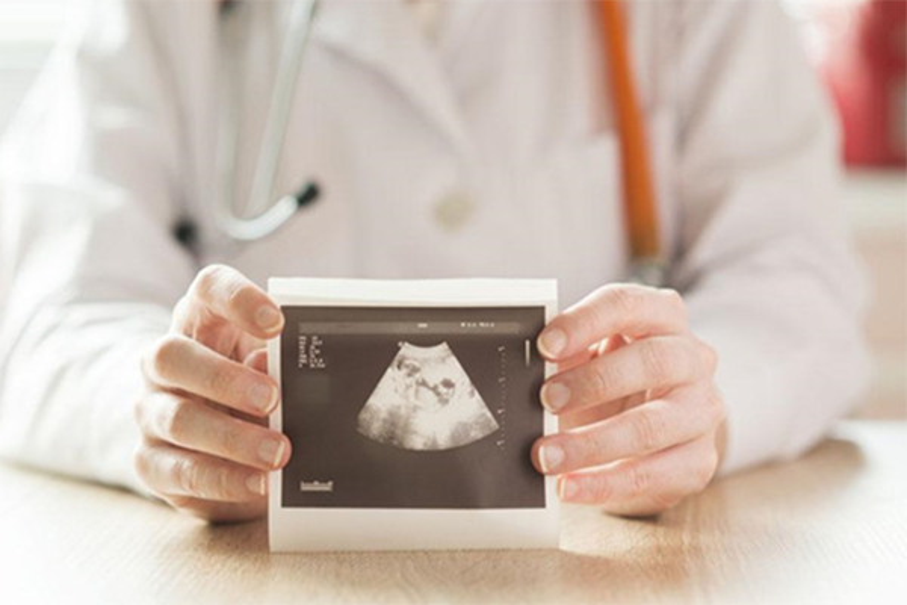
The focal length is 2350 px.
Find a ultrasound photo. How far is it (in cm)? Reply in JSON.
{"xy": [413, 407], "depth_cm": 84.6}
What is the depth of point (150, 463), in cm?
90.1
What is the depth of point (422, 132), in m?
1.179
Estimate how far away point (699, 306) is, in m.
1.116
